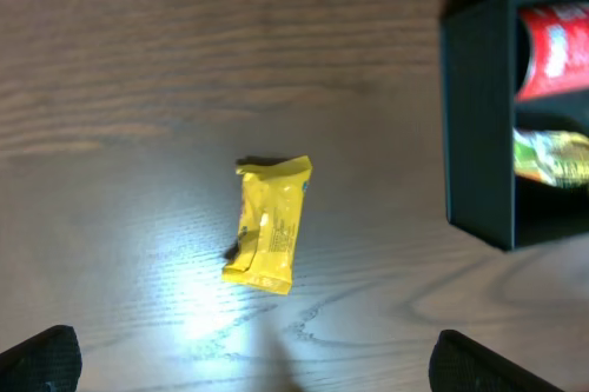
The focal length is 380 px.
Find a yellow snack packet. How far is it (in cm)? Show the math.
Pixel: (275, 184)
Endpoints: (254, 286), (275, 165)
Size in pixels = √((275 - 254)² + (286 - 165)²) = 123 px
Real size ≈ 10.9 cm
Depth = focal length × real size / size in pixels = 380 × 10.9 / 123 = 33.7 cm
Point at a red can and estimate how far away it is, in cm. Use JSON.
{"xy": [570, 34], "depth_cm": 26.2}
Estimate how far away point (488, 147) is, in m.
0.293
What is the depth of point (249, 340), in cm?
38.5
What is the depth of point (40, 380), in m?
0.079
